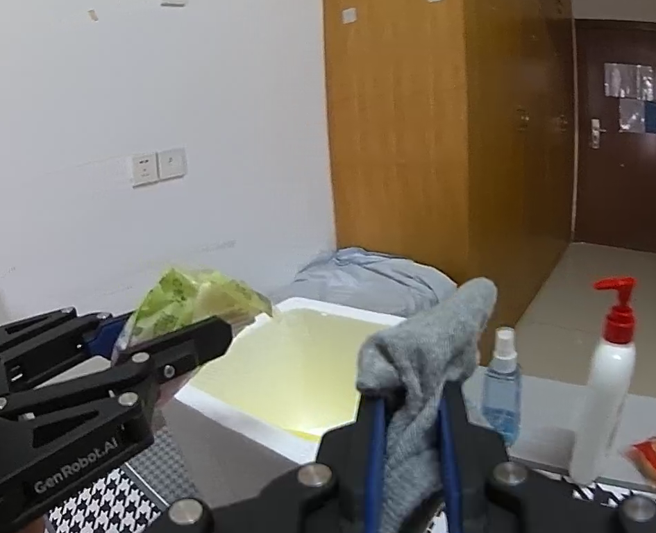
Estimate the camera's range to point (386, 497). (Unit: m) Number only.

0.09

Estimate the camera's range to point (621, 71). (Unit: m) Number only.

2.53

Estimate the camera's range to point (367, 485). (Unit: m) Number only.

0.07

Estimate the camera's range to point (307, 423). (Unit: m) Number only.

0.41

Estimate the camera's range to point (478, 102). (Unit: m) Number only.

1.28

Estimate the camera's range to point (280, 288). (Unit: m) Number only.

1.49

